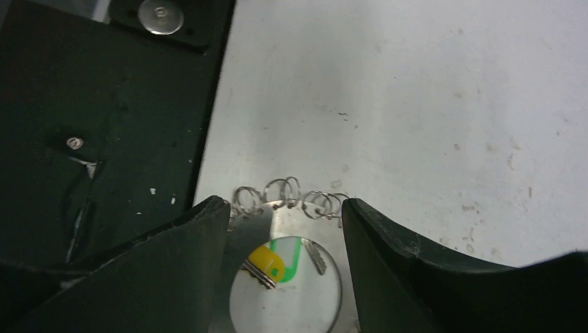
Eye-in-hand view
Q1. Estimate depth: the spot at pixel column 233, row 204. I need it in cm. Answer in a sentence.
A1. The spot at pixel column 233, row 204 sits 22.5 centimetres from the camera.

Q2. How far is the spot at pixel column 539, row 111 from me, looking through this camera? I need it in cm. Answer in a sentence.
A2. The camera sees the spot at pixel column 539, row 111 at a depth of 36.6 centimetres.

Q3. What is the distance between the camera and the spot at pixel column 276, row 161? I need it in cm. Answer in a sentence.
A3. The distance from the camera to the spot at pixel column 276, row 161 is 24.2 centimetres.

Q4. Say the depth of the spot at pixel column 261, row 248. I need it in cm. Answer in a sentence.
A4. From the viewpoint of this photo, the spot at pixel column 261, row 248 is 22.2 centimetres away.

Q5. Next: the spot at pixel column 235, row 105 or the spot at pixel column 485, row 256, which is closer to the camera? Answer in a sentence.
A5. Checking the spot at pixel column 235, row 105 against the spot at pixel column 485, row 256, the one with less depth is the spot at pixel column 235, row 105.

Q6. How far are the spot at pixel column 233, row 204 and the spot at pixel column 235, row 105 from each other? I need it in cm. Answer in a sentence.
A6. The direct distance between the spot at pixel column 233, row 204 and the spot at pixel column 235, row 105 works out to 7.6 centimetres.

